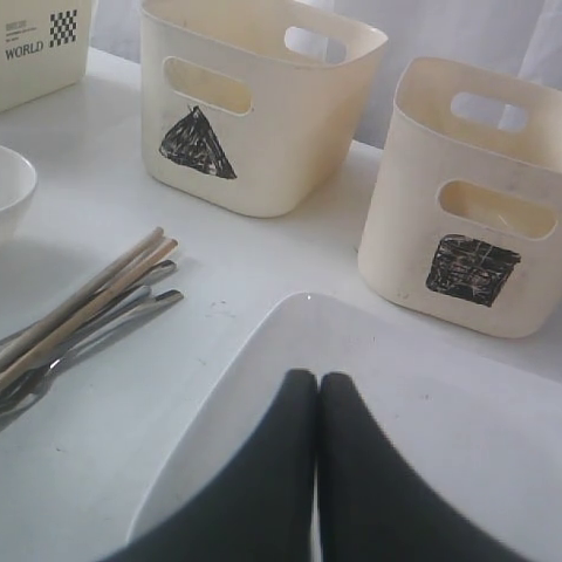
Question: Suppose the dark triangle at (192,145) is slid to the right in the camera's view while the gripper stays still. Relative to the gripper, is the dark triangle moving away from it or toward it?
Options: toward it | away from it
Answer: toward it

Question: If the image were mistakenly rotated a full 360 degrees, which side of centre would the dark triangle land on, left or right?
Options: right | left
Answer: left

Question: Would a gripper nudging the large white plate at (520,450) straight to the image's vertical midline push it left or right?
Options: right | left
Answer: left

